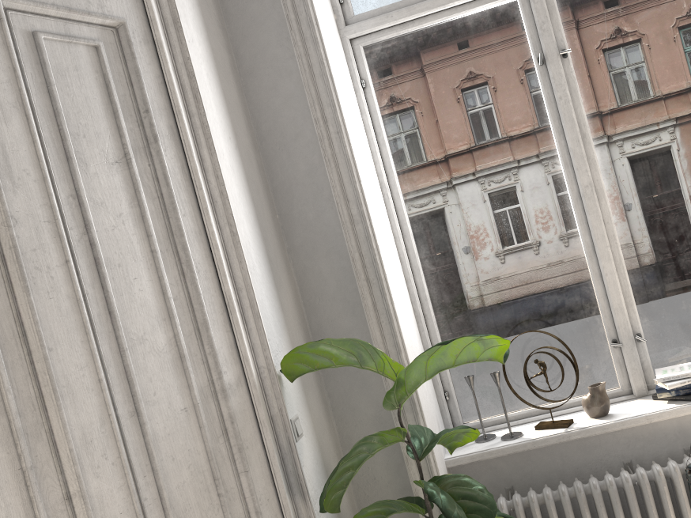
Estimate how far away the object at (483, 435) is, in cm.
309.9
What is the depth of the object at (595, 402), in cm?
299.1
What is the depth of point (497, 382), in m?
2.98
